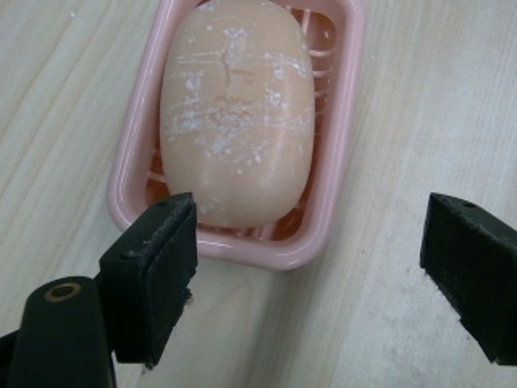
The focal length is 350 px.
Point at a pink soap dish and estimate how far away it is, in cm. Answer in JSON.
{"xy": [280, 246], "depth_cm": 12.7}
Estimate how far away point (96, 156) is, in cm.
16.6
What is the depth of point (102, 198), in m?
0.162
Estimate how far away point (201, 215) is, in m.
0.126
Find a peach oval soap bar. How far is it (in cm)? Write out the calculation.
Pixel: (238, 101)
Edge pixels: (160, 113), (314, 113)
Size in pixels = 314 - 160 = 154 px
Real size ≈ 5.6 cm
Depth = focal length × real size / size in pixels = 350 × 5.6 / 154 = 12.7 cm
